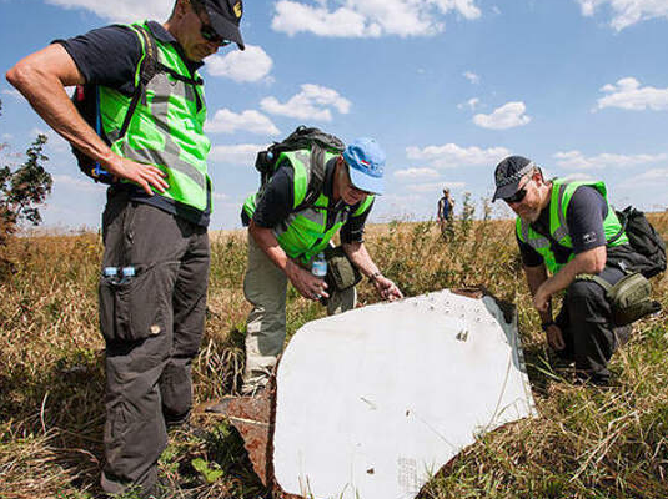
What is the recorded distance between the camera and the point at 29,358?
9.46 feet

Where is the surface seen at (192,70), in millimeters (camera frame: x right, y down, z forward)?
(-677, -864, 1963)

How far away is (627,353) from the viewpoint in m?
2.51

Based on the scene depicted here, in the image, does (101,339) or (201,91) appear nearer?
(201,91)

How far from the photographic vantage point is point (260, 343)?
266cm

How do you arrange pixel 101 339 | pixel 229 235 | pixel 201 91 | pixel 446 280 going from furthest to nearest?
pixel 229 235
pixel 446 280
pixel 101 339
pixel 201 91

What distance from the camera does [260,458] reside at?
1.76m

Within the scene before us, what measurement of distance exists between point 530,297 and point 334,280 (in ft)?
7.11

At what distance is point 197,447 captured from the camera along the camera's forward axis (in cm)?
222

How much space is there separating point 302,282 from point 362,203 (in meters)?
0.72

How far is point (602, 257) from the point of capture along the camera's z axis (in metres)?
2.26

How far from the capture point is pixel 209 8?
72.1 inches

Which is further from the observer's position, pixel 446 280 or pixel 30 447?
pixel 446 280

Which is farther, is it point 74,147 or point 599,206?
point 599,206

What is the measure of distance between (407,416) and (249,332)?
124 cm

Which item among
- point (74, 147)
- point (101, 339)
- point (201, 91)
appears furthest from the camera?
point (101, 339)

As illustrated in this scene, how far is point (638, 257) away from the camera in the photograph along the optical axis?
2581mm

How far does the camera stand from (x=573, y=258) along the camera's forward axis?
233 cm

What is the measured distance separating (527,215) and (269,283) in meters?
1.82

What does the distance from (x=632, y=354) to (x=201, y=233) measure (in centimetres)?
274

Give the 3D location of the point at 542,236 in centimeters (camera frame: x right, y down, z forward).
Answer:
(143, -9, 265)

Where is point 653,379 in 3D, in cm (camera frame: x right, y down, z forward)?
(175, 72, 209)

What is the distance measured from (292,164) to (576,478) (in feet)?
6.93
